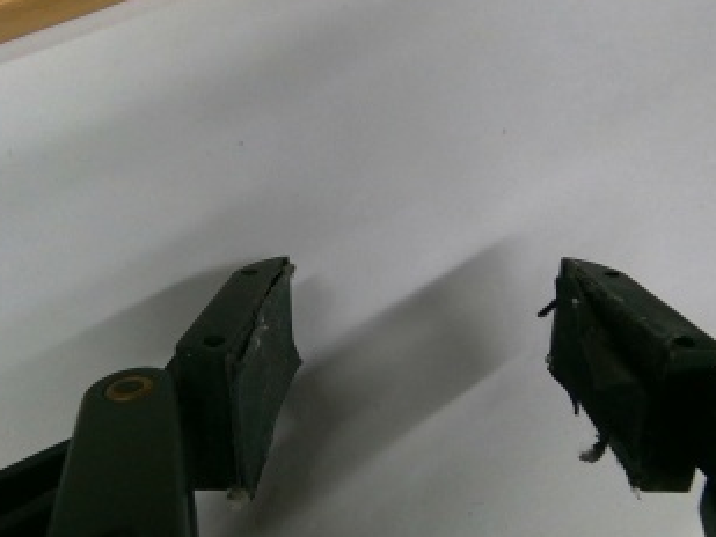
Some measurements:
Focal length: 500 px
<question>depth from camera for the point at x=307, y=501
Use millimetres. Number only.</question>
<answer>108</answer>
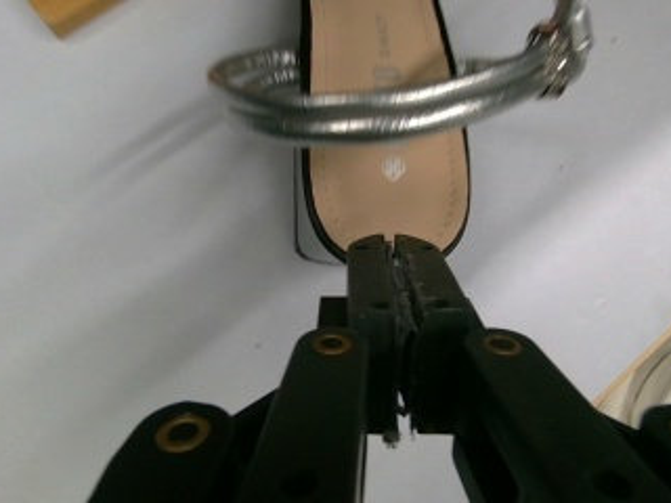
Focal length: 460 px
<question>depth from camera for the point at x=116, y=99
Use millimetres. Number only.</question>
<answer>183</answer>
